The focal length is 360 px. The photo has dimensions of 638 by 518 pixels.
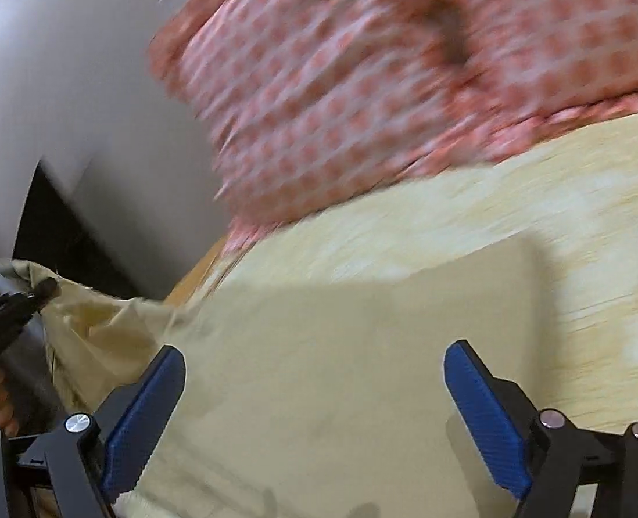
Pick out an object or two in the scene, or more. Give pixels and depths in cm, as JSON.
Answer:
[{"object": "pink pillow", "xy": [432, 45], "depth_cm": 40.1}]

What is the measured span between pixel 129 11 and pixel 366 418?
0.88 meters

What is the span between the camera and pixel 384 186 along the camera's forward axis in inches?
18.20

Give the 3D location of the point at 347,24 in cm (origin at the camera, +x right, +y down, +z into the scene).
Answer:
(3.9, -31.0, 39.9)

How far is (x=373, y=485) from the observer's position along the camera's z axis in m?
0.16

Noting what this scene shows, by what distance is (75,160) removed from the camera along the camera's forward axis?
89.1cm

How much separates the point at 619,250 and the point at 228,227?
823 mm

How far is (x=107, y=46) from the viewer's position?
0.65 metres

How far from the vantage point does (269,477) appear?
0.20 meters

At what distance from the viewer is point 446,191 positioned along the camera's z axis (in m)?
0.36

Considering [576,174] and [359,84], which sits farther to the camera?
[359,84]

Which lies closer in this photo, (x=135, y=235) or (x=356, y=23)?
(x=356, y=23)

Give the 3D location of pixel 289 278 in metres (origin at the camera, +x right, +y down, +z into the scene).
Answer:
(-0.035, 0.023, 0.424)

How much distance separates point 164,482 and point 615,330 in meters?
0.34

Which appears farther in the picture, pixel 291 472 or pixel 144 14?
pixel 144 14

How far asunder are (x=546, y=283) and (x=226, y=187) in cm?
58.6

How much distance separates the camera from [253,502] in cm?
18.7

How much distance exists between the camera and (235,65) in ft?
1.63
